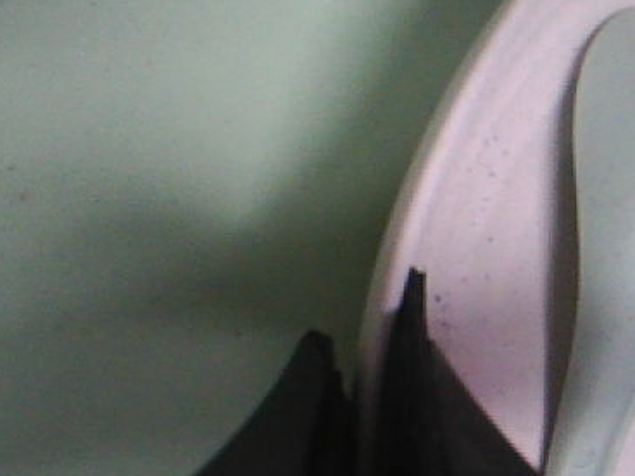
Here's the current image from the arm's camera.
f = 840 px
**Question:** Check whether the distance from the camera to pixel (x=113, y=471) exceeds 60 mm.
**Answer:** Yes.

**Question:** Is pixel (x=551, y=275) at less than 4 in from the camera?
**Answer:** No.

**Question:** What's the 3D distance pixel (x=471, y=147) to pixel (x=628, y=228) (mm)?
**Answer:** 40 mm.

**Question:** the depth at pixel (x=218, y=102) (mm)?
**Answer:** 139 mm.

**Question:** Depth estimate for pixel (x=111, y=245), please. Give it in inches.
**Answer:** 5.2 in.

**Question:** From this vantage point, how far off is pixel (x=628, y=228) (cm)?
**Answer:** 15.8 cm.

